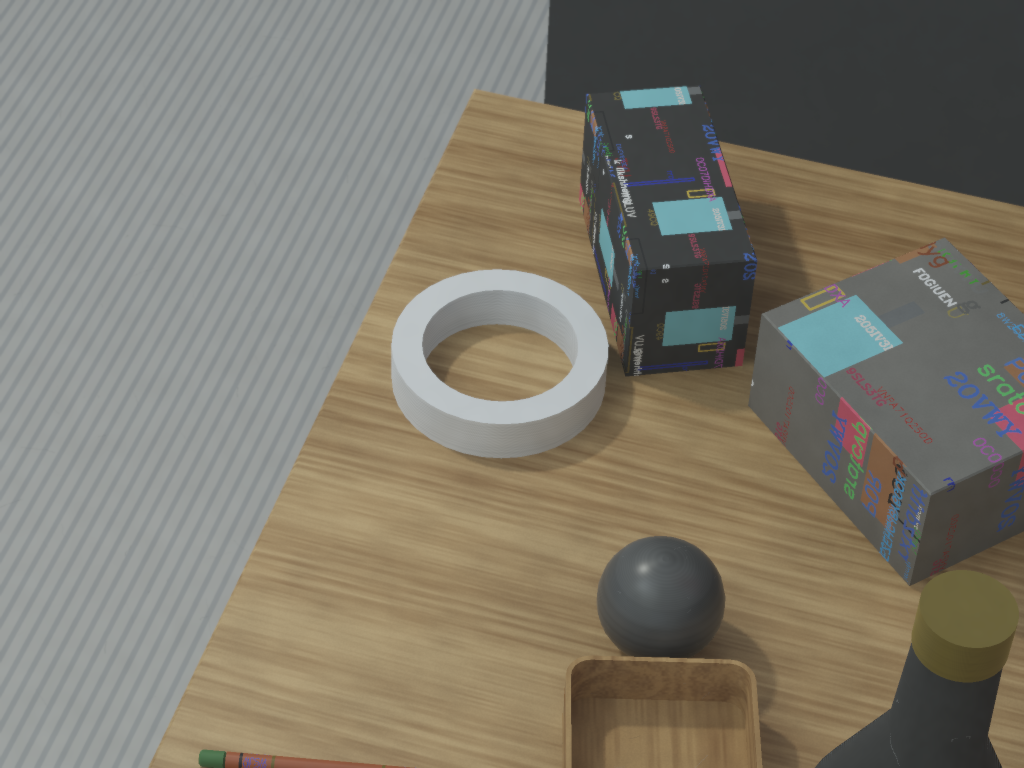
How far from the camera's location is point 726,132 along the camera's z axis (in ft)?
5.33

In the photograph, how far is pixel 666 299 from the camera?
3.932ft

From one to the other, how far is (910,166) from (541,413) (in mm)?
505

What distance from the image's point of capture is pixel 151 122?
2.53 metres

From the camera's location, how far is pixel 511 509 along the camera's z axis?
3.846 feet

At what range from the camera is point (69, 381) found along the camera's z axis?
2279 mm

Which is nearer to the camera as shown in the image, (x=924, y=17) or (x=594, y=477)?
(x=594, y=477)

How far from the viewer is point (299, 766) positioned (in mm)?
1060

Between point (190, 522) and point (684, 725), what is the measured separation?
3.737 feet

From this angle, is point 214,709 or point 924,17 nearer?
point 214,709

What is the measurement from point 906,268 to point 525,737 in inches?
11.89

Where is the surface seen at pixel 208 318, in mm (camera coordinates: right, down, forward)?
(-285, -61, 2341)

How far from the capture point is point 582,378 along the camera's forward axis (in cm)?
119.9

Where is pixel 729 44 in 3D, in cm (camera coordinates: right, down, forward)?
(13.7, -21.4, 157.2)

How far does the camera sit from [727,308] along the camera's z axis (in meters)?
1.21

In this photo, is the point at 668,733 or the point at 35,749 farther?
the point at 35,749

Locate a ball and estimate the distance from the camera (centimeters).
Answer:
[660, 598], 107.3 centimeters

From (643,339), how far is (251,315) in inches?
46.14
